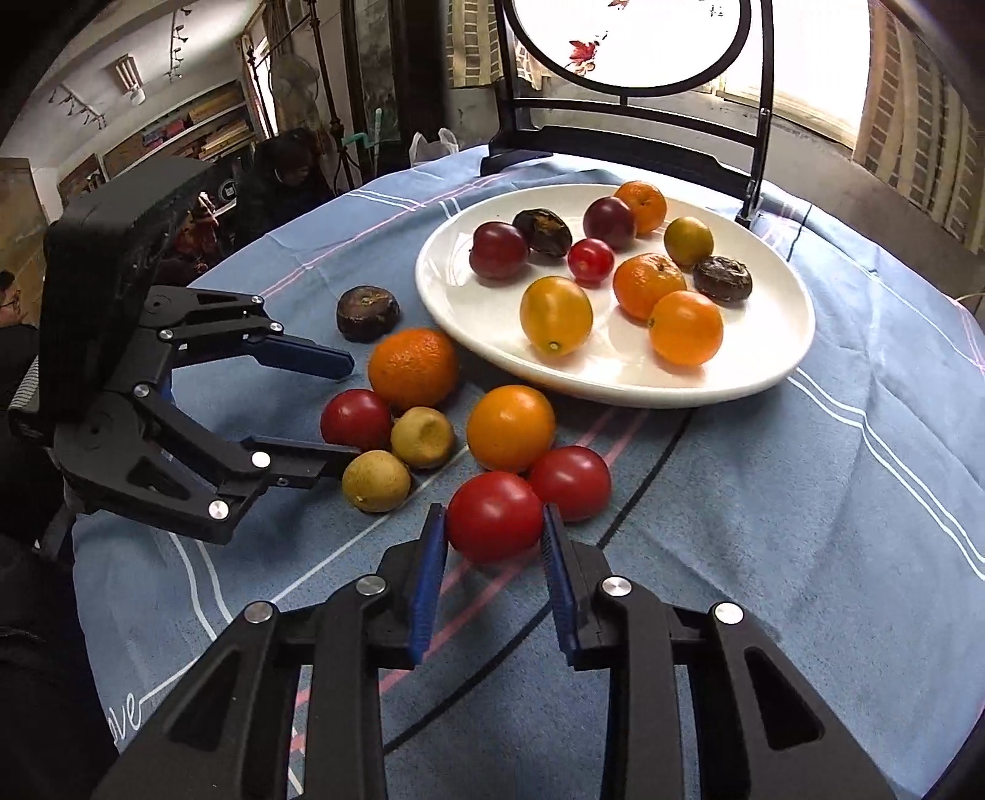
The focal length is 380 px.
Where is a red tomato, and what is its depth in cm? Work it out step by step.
Pixel: (494, 520)
Opposite edges: (479, 475), (507, 558)
Span in pixels = sqrt((507 - 479)**2 + (558 - 475)**2) = 88 px
Physical span ~ 2.8 cm
Distance from the camera = focal length * physical span / span in pixels = 380 * 2.8 / 88 = 12.1 cm
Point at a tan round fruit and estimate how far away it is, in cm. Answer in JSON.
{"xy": [689, 240], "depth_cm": 21.6}
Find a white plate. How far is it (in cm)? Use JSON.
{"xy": [767, 332], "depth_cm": 18.1}
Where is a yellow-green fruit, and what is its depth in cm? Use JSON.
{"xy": [374, 482], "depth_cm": 13.8}
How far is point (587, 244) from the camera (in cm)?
21.2
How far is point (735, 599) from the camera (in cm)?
10.6
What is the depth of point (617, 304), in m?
0.21
